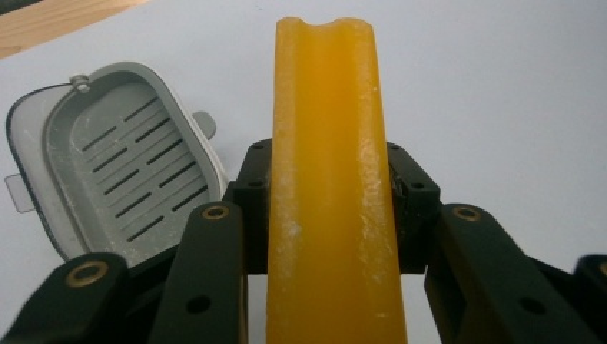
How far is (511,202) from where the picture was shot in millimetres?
240

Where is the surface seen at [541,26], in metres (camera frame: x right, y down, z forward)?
(0.231, -0.142, 0.300)

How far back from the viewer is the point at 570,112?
0.894 ft

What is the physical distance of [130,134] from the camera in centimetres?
18.6

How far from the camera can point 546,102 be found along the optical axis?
273mm

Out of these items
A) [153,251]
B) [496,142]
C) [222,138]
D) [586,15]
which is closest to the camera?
[153,251]

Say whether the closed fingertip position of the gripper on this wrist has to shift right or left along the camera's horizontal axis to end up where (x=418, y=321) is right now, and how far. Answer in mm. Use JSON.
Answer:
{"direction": "right", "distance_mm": 67}

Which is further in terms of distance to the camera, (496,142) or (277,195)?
(496,142)

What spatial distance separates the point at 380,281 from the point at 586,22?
395 mm

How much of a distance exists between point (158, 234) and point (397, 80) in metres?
0.216

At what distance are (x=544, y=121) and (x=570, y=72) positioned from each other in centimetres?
6.5

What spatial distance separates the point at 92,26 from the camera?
24.7 cm

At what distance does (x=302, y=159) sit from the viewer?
82mm

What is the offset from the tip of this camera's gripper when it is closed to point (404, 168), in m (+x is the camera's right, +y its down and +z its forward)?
(0.020, -0.009, -0.023)

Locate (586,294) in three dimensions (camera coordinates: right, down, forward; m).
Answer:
(0.055, 0.024, 0.061)

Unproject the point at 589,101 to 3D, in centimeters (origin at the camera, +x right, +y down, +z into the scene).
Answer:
(25.7, -6.4, 27.8)

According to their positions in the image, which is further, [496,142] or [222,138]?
[496,142]

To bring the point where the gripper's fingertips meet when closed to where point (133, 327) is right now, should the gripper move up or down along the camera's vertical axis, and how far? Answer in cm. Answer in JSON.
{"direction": "down", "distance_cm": 2.3}

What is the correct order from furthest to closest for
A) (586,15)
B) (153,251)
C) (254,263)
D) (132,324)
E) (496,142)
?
(586,15), (496,142), (153,251), (254,263), (132,324)

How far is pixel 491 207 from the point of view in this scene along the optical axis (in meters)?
0.237

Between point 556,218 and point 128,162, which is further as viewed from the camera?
point 556,218

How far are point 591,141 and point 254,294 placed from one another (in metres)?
0.307

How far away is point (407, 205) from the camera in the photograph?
0.262 ft

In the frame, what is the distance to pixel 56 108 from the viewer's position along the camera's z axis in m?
0.180

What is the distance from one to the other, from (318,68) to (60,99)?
0.171 meters

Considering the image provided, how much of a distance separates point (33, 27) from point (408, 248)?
34.4 centimetres

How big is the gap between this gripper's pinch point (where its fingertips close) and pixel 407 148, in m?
0.152
